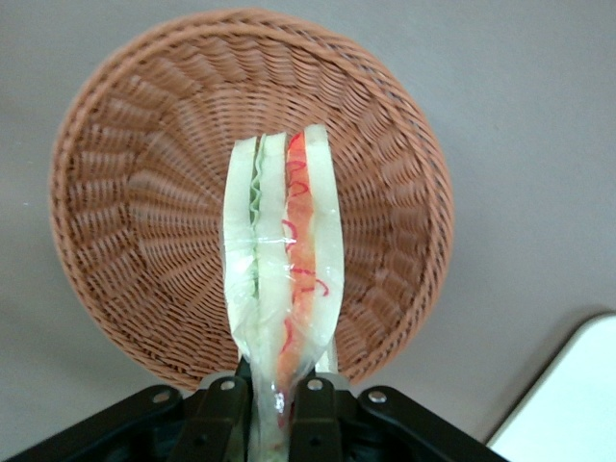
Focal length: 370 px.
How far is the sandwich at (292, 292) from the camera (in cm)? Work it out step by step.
Actual size: about 4.6 cm
Edges: (226, 294), (343, 292)
Apparent size = sqrt((343 - 226)^2 + (294 - 292)^2) = 117 px
Depth = focal length * actual size / apparent size = 370 * 4.6 / 117 = 14.5 cm
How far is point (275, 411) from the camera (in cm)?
12.7
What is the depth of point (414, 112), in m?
0.23
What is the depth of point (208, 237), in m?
0.32
